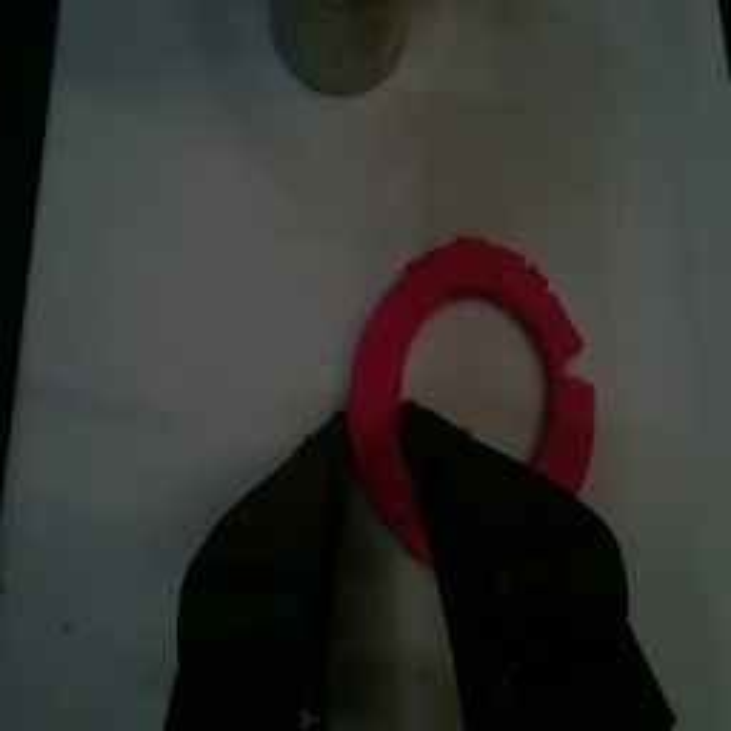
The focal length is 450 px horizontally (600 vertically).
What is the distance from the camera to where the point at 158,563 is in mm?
135

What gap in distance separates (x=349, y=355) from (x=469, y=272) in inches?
1.76

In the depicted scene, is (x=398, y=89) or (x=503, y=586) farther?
(x=398, y=89)

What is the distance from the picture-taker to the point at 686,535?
0.153 m

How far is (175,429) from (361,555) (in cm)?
6.5

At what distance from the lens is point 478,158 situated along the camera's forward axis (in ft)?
0.529

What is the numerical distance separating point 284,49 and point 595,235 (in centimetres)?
12.2

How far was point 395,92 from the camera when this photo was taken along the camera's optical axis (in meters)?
0.162

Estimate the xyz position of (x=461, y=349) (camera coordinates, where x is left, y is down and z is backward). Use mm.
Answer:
(-31, -5, -148)

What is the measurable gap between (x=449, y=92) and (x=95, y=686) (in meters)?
0.185

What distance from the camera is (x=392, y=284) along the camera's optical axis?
15.4 cm

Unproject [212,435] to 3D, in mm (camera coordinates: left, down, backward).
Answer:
(50, 15, -142)

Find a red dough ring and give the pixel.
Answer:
(492, 301)

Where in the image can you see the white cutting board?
(204,344)

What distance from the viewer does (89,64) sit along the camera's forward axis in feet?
0.494

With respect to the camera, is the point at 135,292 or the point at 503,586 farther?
the point at 135,292

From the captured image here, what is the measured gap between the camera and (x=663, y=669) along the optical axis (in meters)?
0.144

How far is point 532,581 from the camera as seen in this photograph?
71 millimetres
